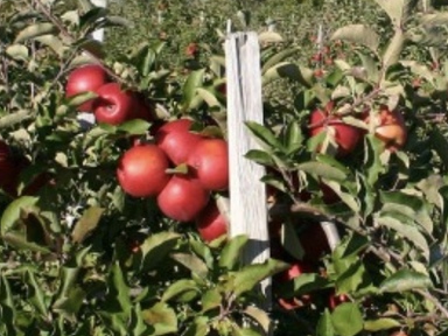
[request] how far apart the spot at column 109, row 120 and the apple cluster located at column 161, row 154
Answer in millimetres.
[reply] approx. 90 millimetres
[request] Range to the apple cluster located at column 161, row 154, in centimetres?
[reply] approx. 191.3 centimetres
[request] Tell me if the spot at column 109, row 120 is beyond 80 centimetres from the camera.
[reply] yes
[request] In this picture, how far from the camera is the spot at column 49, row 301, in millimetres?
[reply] approx. 1900 millimetres
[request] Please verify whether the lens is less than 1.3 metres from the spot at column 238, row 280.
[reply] no
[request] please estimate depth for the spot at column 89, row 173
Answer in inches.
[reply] approx. 76.6 inches
